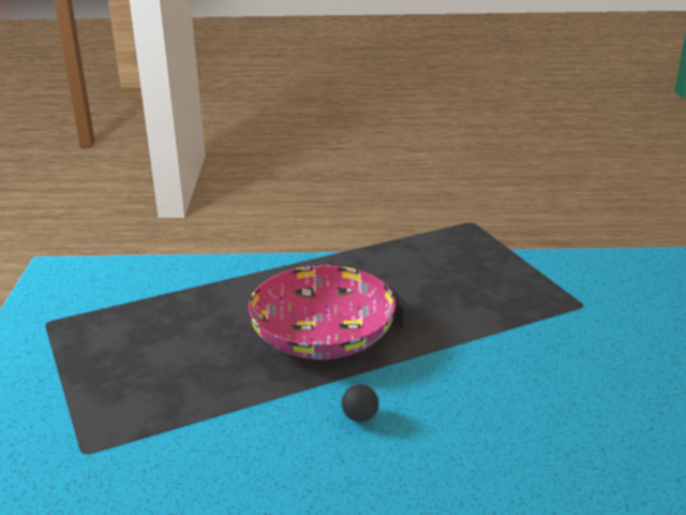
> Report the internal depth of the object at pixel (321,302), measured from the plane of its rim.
44 mm.
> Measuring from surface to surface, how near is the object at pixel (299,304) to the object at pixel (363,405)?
57 mm.
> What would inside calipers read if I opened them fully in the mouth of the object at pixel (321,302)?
171 mm.
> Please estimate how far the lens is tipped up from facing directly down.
61 deg.
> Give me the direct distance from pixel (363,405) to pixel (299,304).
239 mm.
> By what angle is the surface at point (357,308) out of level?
30 deg.
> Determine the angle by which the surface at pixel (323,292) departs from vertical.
51 deg.
